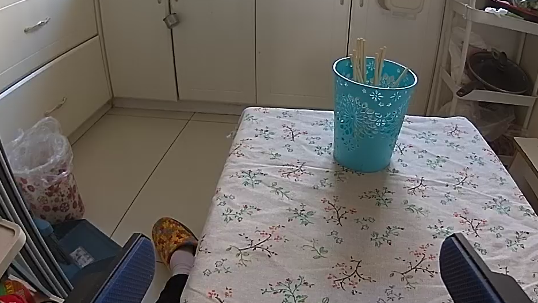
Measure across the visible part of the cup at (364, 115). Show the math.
Real size: about 10.7 cm
Edge pixels: (334, 113), (403, 118)
Apparent size = sqrt((403 - 334)^2 + (118 - 113)^2) = 69 px
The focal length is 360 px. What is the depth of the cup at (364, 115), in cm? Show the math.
Distance from the camera = focal length * real size / apparent size = 360 * 10.7 / 69 = 55.8 cm
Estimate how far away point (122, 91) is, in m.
1.54
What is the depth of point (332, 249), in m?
0.43
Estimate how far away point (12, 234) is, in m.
0.30
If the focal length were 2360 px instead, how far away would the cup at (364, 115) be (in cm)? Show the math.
Distance from the camera = focal length * real size / apparent size = 2360 * 10.7 / 69 = 366.0 cm
